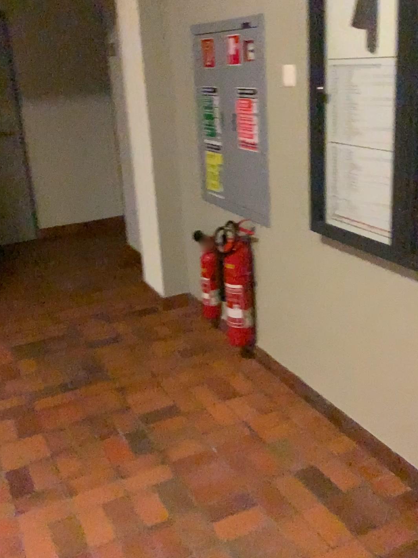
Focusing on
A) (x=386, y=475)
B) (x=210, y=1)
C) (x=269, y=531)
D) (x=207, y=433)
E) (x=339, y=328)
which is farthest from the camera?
(x=210, y=1)

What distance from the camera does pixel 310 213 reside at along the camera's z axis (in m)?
2.64

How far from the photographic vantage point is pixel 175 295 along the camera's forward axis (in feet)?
13.6

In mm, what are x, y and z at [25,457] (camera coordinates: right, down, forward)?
(-777, 754, 2689)

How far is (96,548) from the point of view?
2.19 meters

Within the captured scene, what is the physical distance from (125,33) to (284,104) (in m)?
1.46

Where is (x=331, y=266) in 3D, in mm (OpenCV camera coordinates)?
(507, -53, 2588)

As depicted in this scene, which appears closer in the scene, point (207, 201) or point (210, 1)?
point (210, 1)

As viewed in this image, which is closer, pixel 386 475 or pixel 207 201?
pixel 386 475

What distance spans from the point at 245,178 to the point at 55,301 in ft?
6.21

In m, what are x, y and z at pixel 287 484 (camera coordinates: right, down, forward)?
(0.30, 0.79, 2.44)

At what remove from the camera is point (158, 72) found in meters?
3.69

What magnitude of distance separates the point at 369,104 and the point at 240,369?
166 centimetres

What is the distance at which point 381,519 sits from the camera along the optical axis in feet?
7.29

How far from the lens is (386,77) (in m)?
2.03

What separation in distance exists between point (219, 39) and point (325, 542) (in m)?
2.31

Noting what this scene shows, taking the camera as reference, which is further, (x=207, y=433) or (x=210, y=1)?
(x=210, y=1)

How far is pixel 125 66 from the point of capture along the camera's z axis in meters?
3.78

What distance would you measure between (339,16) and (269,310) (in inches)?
58.3

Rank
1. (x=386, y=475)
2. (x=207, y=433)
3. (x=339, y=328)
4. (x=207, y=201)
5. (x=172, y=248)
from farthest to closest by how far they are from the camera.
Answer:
(x=172, y=248) → (x=207, y=201) → (x=207, y=433) → (x=339, y=328) → (x=386, y=475)

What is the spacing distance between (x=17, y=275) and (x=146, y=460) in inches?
107

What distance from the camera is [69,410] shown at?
9.91ft

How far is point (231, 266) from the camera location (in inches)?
128
